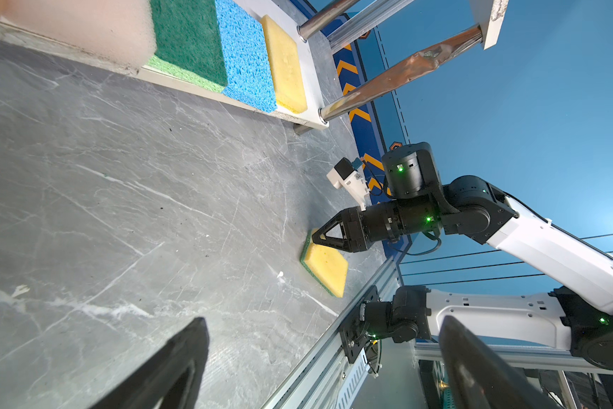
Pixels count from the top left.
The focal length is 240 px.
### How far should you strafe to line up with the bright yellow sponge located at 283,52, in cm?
left: 5.7

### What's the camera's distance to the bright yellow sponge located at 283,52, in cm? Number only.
35.1

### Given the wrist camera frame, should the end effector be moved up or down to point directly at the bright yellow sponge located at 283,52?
up

